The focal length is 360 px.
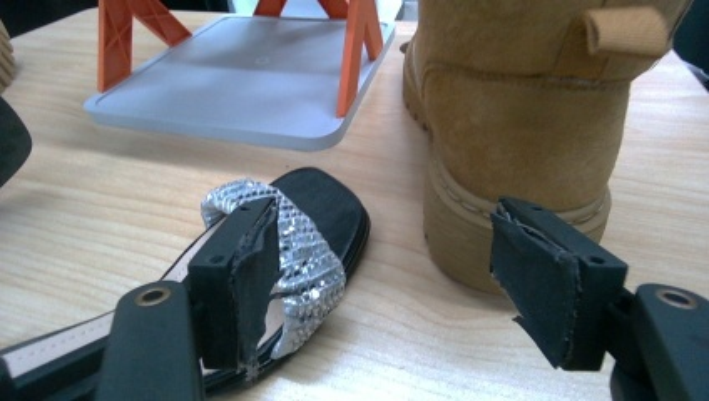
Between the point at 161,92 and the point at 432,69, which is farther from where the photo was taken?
the point at 161,92

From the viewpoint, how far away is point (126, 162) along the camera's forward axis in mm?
275

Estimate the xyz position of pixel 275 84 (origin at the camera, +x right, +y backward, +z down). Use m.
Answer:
(-0.073, -0.339, -0.108)

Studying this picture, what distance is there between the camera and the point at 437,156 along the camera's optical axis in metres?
0.19

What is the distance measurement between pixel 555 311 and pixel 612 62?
91 mm

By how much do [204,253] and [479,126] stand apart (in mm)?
117

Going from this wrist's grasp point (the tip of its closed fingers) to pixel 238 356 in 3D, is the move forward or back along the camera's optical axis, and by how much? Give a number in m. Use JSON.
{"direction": "back", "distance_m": 0.042}

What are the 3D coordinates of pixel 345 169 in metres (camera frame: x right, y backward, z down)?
(-0.006, -0.256, -0.021)

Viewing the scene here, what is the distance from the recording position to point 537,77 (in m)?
0.13

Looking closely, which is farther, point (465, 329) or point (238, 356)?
point (465, 329)

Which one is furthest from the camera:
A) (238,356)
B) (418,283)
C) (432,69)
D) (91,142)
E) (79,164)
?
(91,142)

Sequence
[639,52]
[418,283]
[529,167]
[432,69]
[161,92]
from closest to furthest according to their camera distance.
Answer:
[639,52]
[529,167]
[432,69]
[418,283]
[161,92]

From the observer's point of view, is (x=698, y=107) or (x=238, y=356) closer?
(x=238, y=356)

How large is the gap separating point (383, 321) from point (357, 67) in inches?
8.04

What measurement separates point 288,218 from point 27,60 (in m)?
0.48

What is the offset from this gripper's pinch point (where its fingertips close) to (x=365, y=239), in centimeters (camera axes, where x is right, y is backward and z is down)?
(-0.3, -8.5, 1.5)

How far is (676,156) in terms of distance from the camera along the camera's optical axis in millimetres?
251

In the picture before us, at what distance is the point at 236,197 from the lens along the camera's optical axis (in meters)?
0.17

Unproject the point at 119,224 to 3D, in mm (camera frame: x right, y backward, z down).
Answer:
(-148, -228, 16)

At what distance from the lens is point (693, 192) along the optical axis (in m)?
0.23

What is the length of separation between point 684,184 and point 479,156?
17.8cm

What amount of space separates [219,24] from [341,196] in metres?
0.38

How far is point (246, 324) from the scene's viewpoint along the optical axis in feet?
0.24

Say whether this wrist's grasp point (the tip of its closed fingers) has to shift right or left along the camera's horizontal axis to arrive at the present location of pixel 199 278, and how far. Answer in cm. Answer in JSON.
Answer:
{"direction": "left", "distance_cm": 3.7}

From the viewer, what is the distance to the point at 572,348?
0.231 ft

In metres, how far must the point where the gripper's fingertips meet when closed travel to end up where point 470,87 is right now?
0.07

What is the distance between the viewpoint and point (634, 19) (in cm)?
9.6
